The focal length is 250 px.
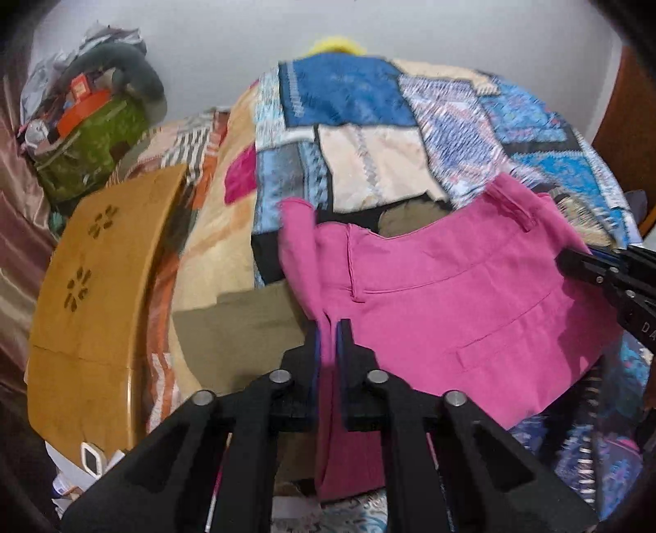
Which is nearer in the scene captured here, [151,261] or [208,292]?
[208,292]

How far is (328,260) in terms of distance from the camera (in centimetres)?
15.0

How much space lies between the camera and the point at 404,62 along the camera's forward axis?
38.8cm

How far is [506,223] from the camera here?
166mm

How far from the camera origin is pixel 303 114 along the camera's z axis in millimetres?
317

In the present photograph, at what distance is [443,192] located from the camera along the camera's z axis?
313mm

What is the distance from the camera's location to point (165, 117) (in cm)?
95.8

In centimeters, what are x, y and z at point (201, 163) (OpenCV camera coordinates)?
(-27.7, -21.7, 46.2)

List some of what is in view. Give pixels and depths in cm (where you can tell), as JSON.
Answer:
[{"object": "olive garment", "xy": [242, 324], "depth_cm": 17.4}, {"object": "stuffed green bag", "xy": [86, 152]}, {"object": "patchwork bed cover", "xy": [369, 164], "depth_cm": 31.2}, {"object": "wooden board", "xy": [90, 279]}]

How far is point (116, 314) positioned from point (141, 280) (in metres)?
0.057

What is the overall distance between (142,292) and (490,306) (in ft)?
1.136

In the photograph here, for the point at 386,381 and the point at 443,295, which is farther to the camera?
the point at 443,295

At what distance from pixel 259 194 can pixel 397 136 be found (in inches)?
8.54

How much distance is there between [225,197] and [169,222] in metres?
0.113

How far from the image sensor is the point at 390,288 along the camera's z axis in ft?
0.488

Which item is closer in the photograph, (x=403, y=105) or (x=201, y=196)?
(x=403, y=105)

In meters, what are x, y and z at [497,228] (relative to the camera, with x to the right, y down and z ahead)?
(0.133, -0.028, 0.166)

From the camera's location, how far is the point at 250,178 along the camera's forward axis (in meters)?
0.279
